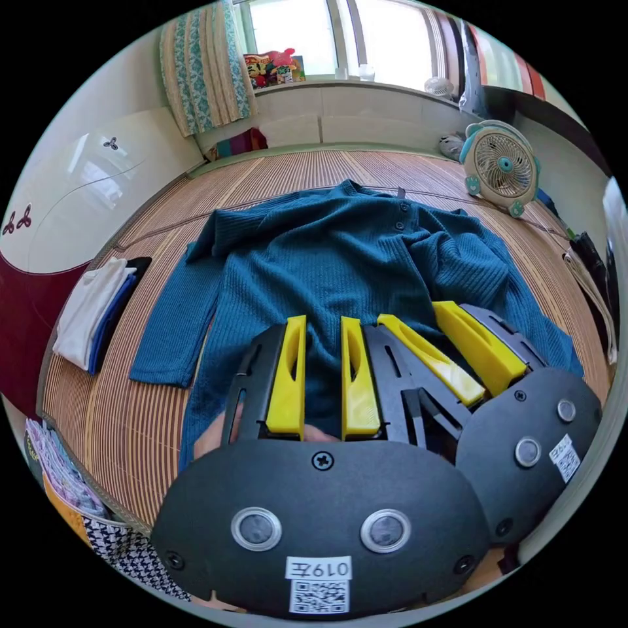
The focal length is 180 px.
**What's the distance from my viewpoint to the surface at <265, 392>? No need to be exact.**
Estimated at 7 centimeters.

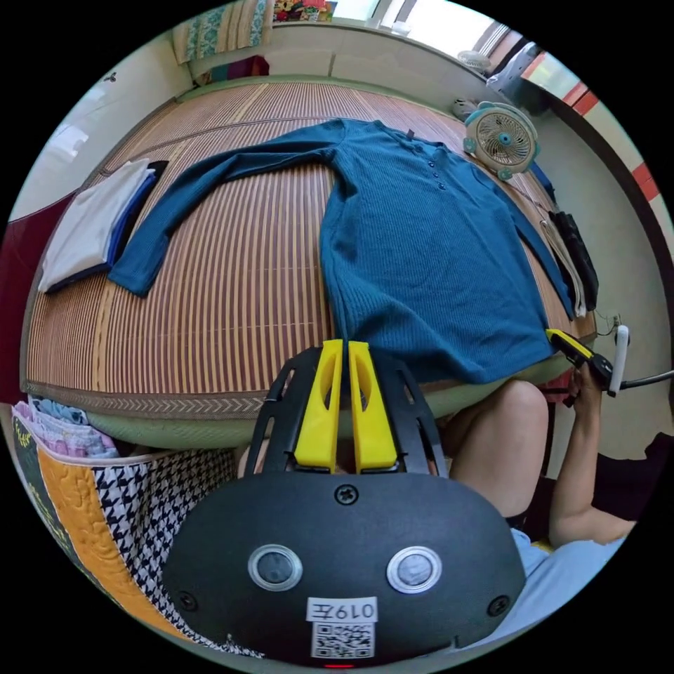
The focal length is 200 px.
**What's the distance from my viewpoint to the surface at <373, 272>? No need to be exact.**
Estimated at 23 centimeters.

